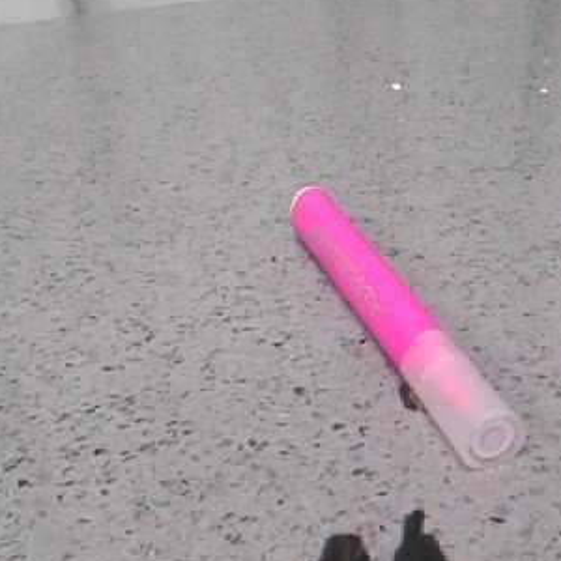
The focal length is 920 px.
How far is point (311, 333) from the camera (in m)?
0.254
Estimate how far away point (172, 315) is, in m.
0.268
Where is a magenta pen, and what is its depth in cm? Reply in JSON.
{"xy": [457, 395], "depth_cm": 20.8}
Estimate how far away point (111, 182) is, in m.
0.350
